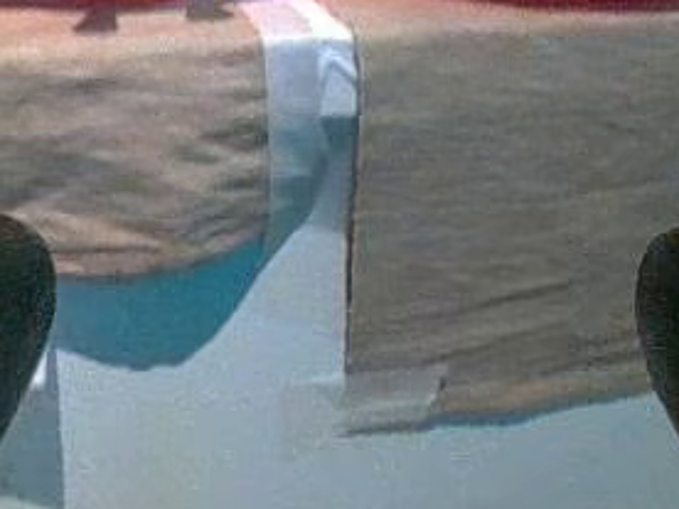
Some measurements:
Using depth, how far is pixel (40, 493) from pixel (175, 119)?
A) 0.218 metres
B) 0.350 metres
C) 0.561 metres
A) 0.218 metres
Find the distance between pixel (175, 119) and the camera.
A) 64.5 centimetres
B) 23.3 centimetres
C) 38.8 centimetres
C) 38.8 centimetres
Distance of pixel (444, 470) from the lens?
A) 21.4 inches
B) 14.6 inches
A) 21.4 inches
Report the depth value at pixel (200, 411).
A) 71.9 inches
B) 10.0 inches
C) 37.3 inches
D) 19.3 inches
D) 19.3 inches
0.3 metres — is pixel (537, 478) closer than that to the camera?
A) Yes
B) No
B) No
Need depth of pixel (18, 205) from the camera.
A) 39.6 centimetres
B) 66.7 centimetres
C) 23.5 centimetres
A) 39.6 centimetres
